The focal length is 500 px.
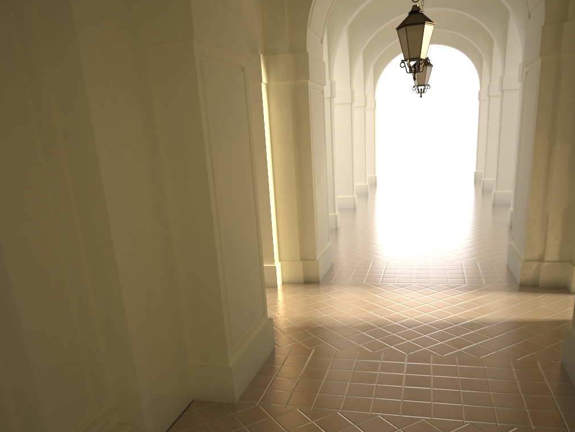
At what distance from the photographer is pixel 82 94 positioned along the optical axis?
3898 millimetres

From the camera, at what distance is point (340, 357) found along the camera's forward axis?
6101 millimetres

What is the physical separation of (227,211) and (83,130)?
171 cm

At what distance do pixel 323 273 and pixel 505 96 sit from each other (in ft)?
33.5

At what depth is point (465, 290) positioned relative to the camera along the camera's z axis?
27.5 ft

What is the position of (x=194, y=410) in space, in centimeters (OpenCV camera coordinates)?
(-99, 206, 505)

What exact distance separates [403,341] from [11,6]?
213 inches

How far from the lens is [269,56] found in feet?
29.2

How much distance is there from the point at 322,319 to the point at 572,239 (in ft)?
14.1

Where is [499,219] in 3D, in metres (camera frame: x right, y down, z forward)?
(6.04, 0.12, 14.37)

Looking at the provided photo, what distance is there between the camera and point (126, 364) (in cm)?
425

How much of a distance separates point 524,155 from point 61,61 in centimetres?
763

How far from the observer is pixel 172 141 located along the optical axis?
191 inches

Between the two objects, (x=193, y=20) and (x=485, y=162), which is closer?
(x=193, y=20)

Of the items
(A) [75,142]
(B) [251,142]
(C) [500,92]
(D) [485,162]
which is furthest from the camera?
(D) [485,162]

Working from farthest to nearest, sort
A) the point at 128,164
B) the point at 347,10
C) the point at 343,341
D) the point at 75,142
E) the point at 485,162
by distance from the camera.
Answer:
the point at 485,162
the point at 347,10
the point at 343,341
the point at 128,164
the point at 75,142

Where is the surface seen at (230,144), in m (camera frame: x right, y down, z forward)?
(-0.60, -0.73, 5.39)

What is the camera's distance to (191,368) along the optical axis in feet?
17.1

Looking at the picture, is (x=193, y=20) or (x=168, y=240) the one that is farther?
(x=168, y=240)

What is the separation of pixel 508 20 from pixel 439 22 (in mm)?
4557

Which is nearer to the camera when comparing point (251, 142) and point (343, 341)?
point (251, 142)

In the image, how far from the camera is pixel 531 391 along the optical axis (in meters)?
5.00

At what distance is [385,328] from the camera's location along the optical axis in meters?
6.97
